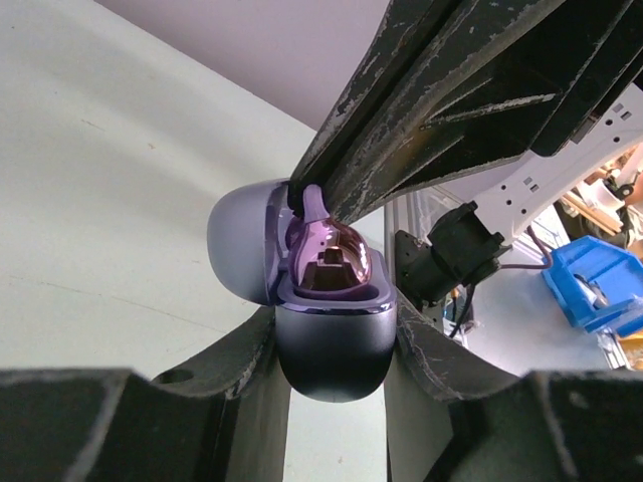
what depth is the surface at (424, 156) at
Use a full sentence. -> From where the picture was taken, the surface at (424, 156) is about 12.0cm away.
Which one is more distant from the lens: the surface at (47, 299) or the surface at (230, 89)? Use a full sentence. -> Comparing how far the surface at (47, 299) and the surface at (230, 89) are from the camera, the farther is the surface at (230, 89).
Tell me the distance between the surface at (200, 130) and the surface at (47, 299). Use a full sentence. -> The segment joining the surface at (200, 130) and the surface at (47, 299) has a length of 30.2cm.
